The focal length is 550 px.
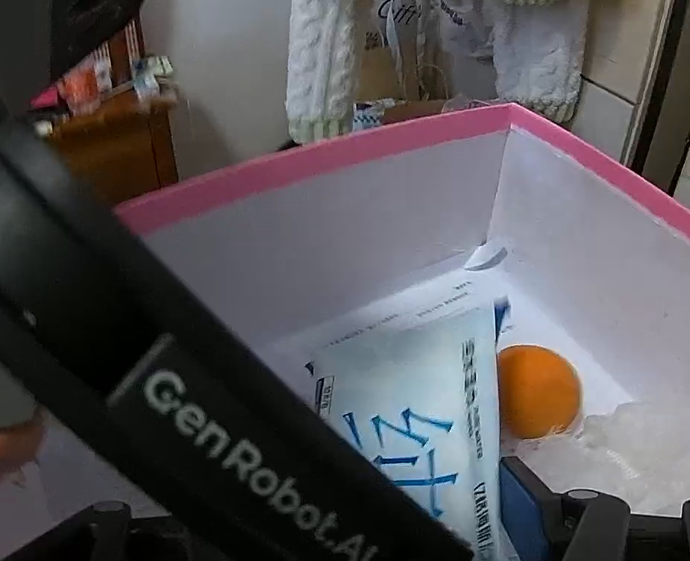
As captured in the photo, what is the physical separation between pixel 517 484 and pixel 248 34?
1427 millimetres

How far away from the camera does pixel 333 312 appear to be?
0.976 ft

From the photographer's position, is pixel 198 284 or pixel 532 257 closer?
pixel 198 284

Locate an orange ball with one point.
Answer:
(539, 390)

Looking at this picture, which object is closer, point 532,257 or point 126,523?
point 126,523

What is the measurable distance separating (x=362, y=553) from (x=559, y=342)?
0.777 feet

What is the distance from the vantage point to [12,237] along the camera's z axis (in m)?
0.059

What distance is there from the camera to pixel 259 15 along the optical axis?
1.314 m

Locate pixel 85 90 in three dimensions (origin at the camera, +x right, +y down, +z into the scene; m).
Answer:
(-0.508, -0.378, 0.954)

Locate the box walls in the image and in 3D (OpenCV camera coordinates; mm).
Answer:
(677, 236), at (141, -22, 207)

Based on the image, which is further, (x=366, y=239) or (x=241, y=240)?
(x=366, y=239)

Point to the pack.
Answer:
(416, 415)

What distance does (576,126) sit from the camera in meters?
1.085

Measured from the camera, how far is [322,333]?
0.962 ft

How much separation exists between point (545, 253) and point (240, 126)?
4.346ft

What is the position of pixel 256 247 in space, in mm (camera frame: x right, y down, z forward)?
(-39, -15, 243)

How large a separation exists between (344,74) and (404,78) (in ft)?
1.846

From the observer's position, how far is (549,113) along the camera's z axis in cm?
105.5

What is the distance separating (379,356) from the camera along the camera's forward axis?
16.3 centimetres

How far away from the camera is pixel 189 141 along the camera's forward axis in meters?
1.433

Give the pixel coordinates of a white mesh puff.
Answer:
(640, 452)
